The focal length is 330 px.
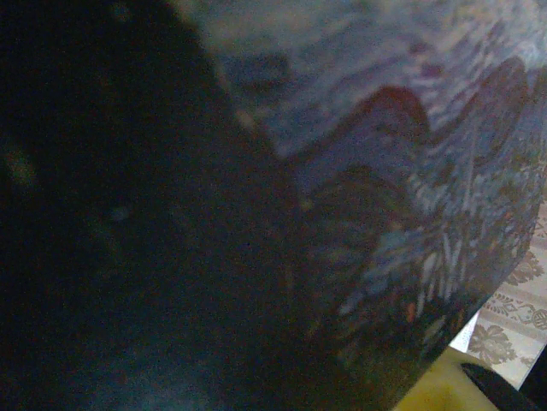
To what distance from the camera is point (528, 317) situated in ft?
1.714

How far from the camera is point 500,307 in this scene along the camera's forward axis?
54.8 centimetres

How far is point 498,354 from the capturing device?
21.17 inches

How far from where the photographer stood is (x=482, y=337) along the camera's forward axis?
0.557 m

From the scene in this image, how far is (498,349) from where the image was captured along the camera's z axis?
53.9cm

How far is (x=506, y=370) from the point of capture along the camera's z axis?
52.7 cm
